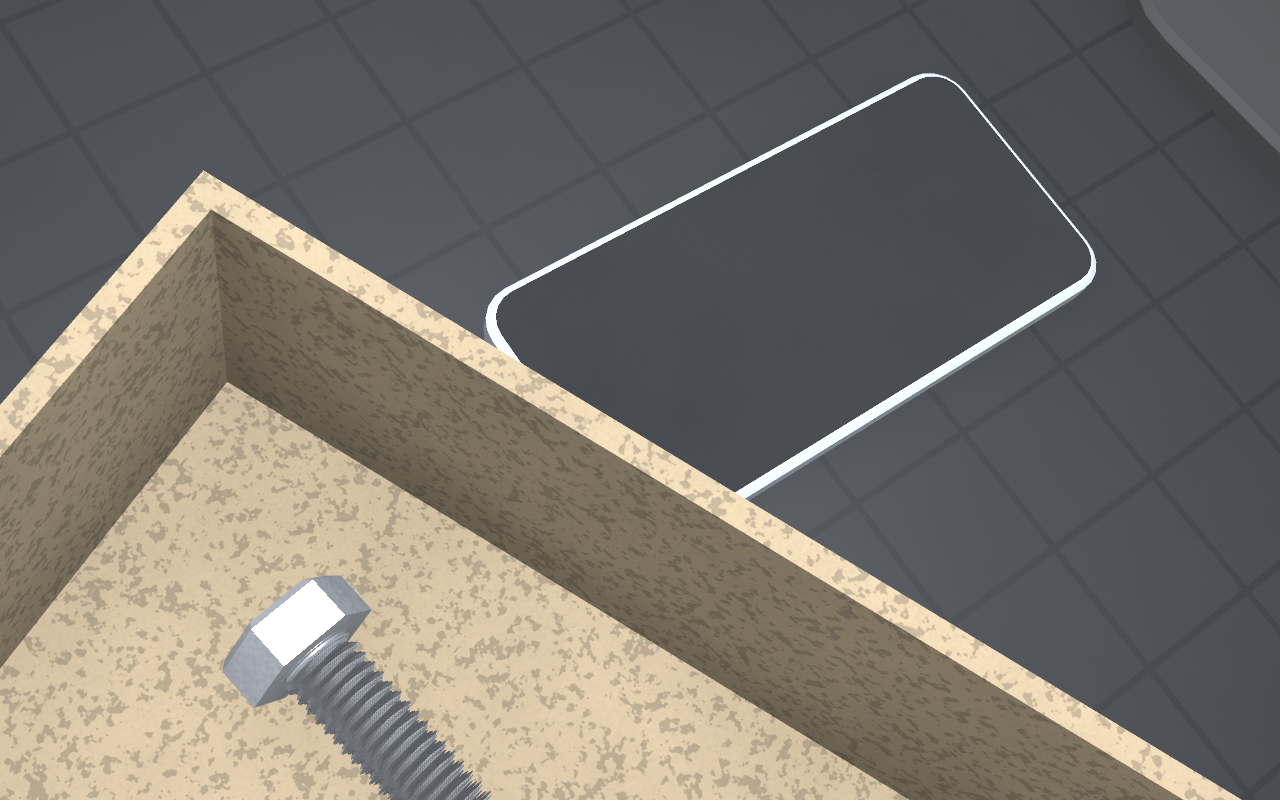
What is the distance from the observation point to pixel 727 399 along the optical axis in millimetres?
355

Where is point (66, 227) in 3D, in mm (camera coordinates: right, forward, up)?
(-125, 350, 38)

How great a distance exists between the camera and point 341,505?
13.12 inches

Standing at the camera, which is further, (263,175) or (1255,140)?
(1255,140)

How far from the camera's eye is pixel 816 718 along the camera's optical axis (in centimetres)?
32.1

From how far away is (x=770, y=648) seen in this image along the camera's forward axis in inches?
11.99

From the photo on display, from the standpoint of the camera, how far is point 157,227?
0.891ft

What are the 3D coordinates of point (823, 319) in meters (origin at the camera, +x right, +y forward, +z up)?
(0.042, 0.368, 0.018)

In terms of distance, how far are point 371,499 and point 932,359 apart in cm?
13.1

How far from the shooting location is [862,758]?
32.6cm

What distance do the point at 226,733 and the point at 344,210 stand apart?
121 mm

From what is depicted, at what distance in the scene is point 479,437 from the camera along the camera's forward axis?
0.967ft

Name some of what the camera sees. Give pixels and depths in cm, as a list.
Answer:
- phone [804,287]: 37.0 cm

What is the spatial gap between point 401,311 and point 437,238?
0.311 ft

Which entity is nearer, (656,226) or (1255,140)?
(656,226)

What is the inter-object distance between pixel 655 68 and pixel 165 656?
183 mm

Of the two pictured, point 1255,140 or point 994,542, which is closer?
point 994,542

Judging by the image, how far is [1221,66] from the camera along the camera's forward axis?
42.0 cm
